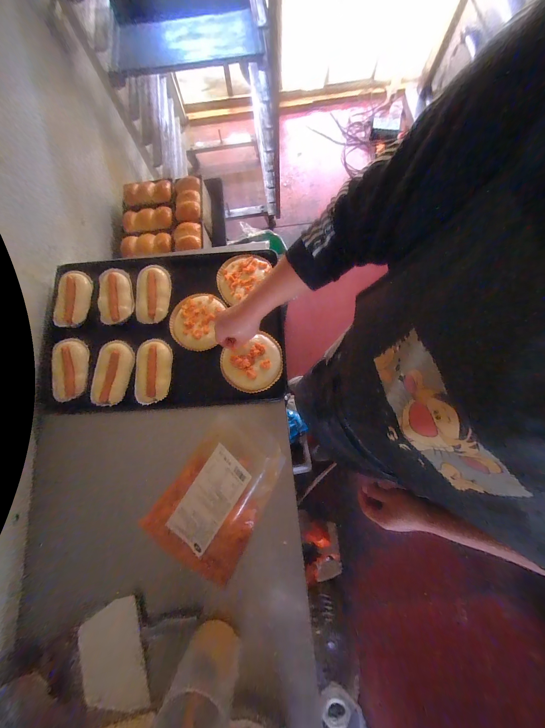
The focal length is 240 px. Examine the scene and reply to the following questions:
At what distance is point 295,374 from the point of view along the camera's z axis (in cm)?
148.4

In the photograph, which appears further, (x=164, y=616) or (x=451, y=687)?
(x=451, y=687)

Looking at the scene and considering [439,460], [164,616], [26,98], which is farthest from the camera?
[26,98]

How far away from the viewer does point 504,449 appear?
179 millimetres

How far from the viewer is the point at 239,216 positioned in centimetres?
161.9

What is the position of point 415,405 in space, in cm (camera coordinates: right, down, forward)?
(14.6, 4.2, 24.5)

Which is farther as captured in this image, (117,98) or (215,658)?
(117,98)

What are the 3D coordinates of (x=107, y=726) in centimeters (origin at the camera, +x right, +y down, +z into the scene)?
(-31.5, 68.9, 45.6)

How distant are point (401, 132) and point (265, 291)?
2.35 metres

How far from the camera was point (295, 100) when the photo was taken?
1.93 meters

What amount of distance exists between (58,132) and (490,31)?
87.41 inches

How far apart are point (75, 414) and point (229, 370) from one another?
40.5 centimetres

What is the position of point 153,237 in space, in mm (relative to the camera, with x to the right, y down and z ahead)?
(-443, -470, 896)

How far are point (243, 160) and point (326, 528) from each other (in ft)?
8.10

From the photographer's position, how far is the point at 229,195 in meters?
1.72

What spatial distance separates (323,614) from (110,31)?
2652 mm

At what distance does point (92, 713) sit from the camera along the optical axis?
46.8 cm

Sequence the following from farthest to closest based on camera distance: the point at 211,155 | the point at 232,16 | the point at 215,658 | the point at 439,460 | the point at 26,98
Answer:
1. the point at 211,155
2. the point at 232,16
3. the point at 26,98
4. the point at 215,658
5. the point at 439,460

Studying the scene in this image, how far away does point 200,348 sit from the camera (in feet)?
1.96

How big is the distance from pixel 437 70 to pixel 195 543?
8.112 ft

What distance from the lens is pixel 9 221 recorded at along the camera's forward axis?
0.61 metres

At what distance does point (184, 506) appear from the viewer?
1.587 feet

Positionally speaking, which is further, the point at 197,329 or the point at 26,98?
the point at 26,98
